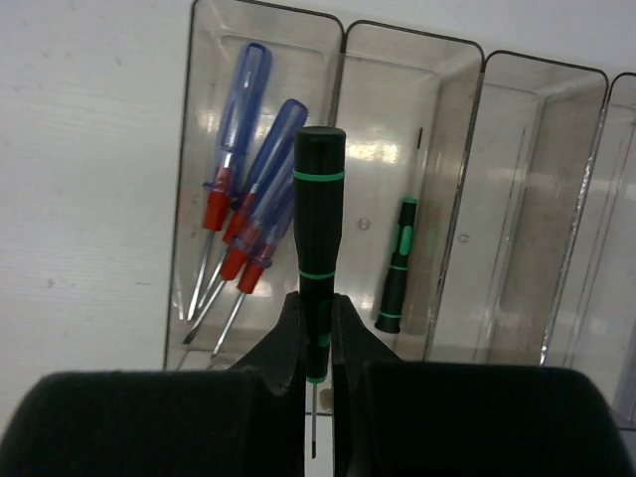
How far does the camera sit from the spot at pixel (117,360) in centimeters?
Approx. 28.5 cm.
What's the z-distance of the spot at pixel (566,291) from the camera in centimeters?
Approx. 31.2 cm.
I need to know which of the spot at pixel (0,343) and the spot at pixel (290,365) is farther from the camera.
The spot at pixel (0,343).
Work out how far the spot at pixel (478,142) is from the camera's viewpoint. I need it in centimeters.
Approx. 28.1 cm.
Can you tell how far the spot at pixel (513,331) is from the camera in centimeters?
Approx. 28.6 cm.
